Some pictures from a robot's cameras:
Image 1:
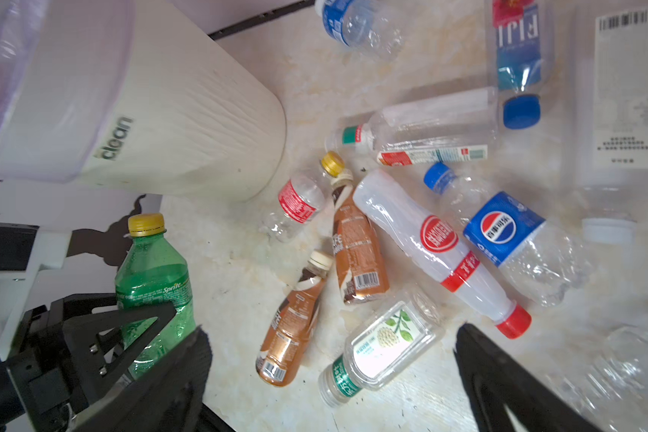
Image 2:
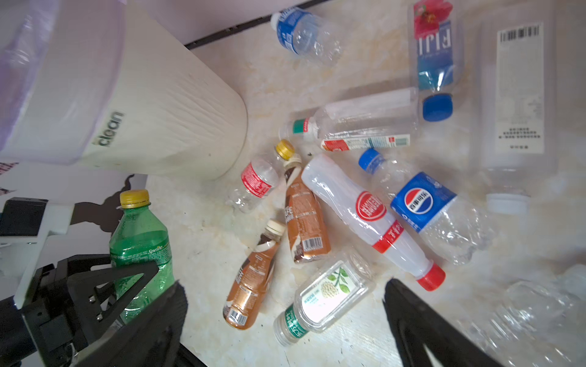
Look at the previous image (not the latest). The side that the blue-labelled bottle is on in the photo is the right.
